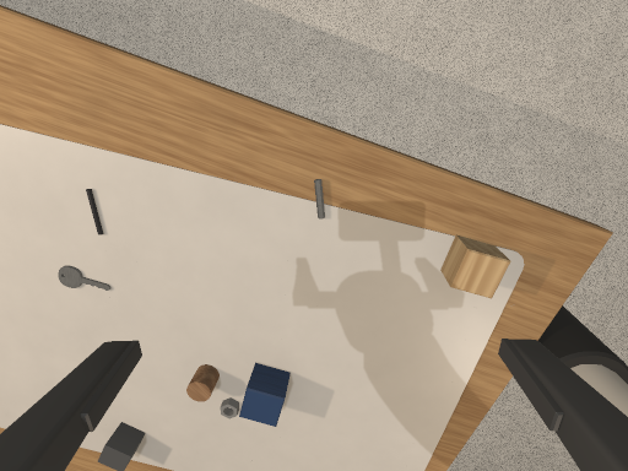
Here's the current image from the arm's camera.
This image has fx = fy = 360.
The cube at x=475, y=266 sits 0.297 m from the camera.
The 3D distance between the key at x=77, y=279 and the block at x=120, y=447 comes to 0.210 m.
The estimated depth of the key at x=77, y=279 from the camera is 0.375 m.
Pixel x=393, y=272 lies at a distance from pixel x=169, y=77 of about 0.266 m.
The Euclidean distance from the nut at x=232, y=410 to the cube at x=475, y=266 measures 0.317 m.
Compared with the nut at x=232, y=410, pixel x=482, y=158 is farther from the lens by 0.652 m.
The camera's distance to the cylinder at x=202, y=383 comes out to 0.378 m.
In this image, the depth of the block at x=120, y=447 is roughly 0.421 m.
